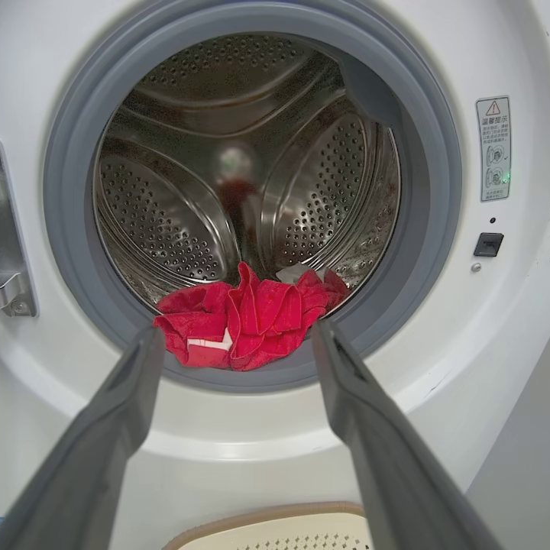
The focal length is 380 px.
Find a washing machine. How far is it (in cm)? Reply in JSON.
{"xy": [87, 150], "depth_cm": 24.2}
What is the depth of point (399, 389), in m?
0.366
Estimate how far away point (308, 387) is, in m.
0.362
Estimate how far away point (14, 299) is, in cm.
27.9
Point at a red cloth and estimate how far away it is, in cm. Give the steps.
Position in the image: (267, 310)
Edge pixels: (240, 283), (274, 359)
Apparent size = sqrt((274 - 240)^2 + (359 - 283)^2) = 83 px
Physical size ≈ 8.4 cm
Distance = focal length * physical size / apparent size = 380 * 8.4 / 83 = 38.5 cm
